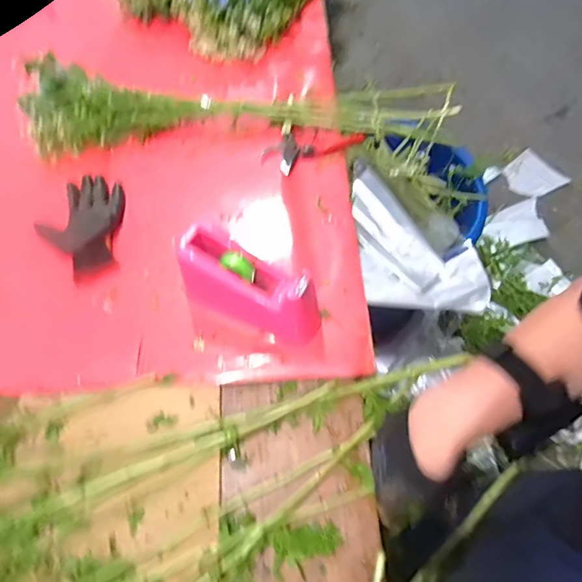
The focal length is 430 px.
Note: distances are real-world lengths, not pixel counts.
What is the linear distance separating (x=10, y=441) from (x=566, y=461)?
53.91 inches

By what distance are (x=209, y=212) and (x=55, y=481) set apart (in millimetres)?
446

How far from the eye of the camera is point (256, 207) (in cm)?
74.1

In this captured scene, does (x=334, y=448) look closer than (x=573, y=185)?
Yes

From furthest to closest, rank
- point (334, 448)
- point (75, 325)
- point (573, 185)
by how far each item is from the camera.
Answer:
point (573, 185), point (75, 325), point (334, 448)

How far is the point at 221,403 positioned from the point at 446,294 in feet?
1.90

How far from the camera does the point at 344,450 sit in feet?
1.74

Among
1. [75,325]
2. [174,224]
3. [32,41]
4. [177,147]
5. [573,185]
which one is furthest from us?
[573,185]

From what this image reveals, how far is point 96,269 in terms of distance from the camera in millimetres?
670

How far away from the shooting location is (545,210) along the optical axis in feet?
5.66

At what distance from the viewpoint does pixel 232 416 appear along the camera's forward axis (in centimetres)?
54.3

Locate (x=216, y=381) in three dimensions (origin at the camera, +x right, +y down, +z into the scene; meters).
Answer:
(-0.101, 0.122, 0.580)

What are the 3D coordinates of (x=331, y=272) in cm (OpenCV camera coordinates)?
(6.3, -2.9, 66.4)

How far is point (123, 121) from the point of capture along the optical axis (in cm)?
79.5

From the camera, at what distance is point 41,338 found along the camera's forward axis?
0.62 m

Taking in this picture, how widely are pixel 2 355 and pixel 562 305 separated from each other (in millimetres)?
685

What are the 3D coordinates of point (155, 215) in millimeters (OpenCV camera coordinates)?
(-227, -126, 720)

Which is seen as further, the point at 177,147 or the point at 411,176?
the point at 411,176

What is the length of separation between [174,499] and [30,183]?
0.58 meters

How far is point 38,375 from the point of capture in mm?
594

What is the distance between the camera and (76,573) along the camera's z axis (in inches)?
18.79

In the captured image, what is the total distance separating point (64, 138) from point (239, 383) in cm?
55.4

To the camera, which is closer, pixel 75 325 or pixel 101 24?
pixel 75 325
